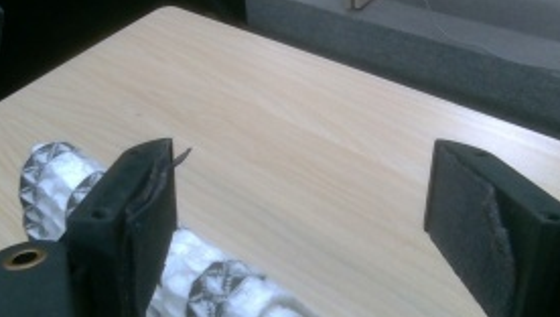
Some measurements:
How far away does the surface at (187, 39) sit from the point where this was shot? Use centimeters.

~61.7 cm

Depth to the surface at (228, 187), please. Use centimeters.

~42.5 cm

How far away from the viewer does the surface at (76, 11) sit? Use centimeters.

~124.4 cm

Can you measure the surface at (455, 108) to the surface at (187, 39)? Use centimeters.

~36.8 cm

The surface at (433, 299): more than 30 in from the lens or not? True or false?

false

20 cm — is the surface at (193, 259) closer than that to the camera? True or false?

true

